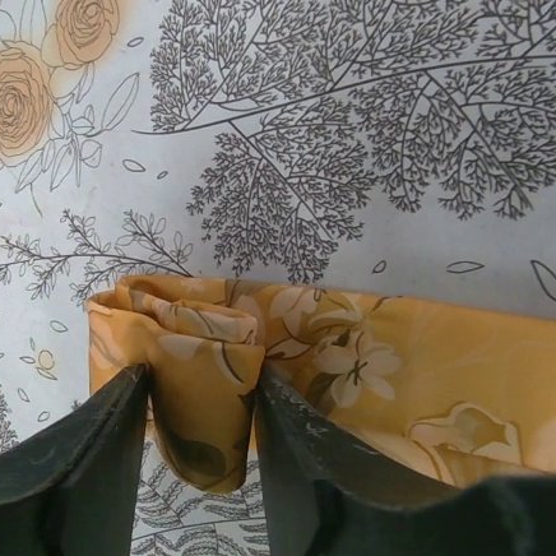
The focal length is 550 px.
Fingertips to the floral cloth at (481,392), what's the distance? 70 millimetres
